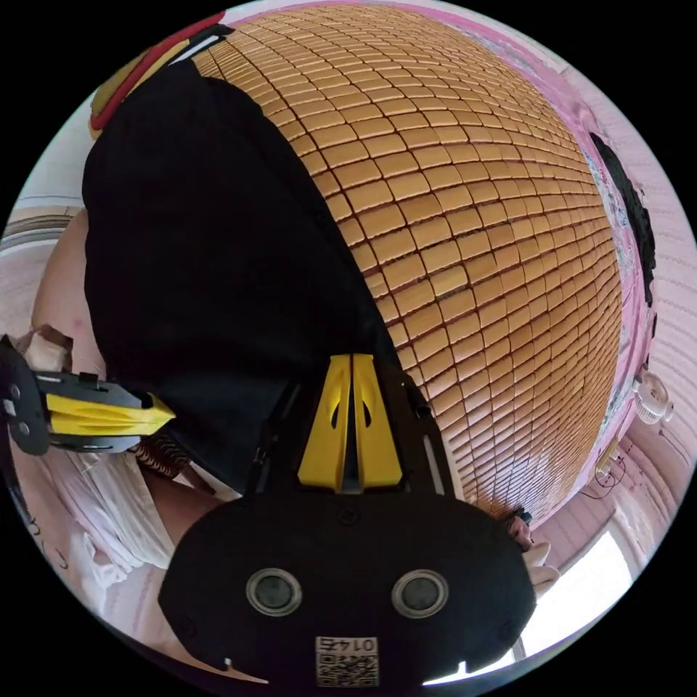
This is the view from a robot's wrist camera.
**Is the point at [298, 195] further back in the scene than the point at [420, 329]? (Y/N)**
N

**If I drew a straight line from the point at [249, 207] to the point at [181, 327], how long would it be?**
13.2cm

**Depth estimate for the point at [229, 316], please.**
16.7cm

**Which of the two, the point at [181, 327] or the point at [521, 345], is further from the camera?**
the point at [521, 345]

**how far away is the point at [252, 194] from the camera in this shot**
13.3cm

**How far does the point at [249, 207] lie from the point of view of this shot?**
13.7cm

